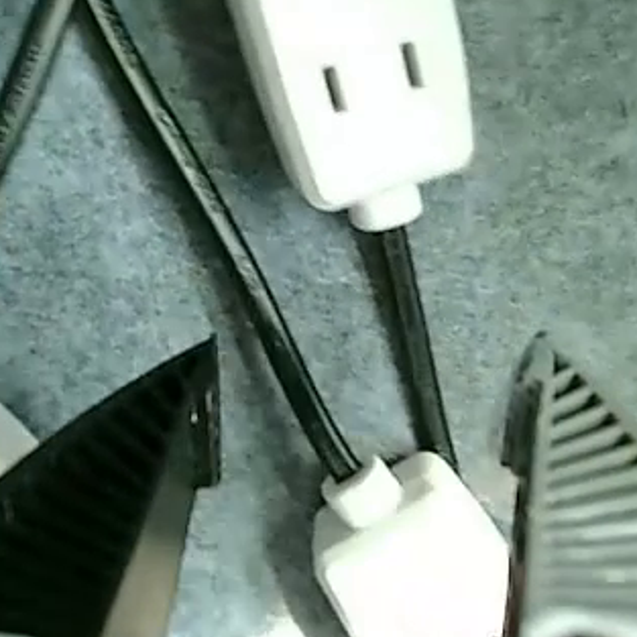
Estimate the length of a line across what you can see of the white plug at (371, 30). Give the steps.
Physical size: about 3.1 cm
Opposite edges: (248, 63), (455, 9)
Size in pixels = sqrt((455 - 248)^2 + (63 - 9)^2) = 214 px
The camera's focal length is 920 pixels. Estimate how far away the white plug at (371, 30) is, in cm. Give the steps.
Depth = focal length * physical size / size in pixels = 920 * 3.1 / 214 = 13.3 cm
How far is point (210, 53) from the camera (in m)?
0.149
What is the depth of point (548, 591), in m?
0.082
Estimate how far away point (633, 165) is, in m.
0.164
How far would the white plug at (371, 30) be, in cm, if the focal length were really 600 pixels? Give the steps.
Depth = focal length * physical size / size in pixels = 600 * 3.1 / 214 = 8.7 cm
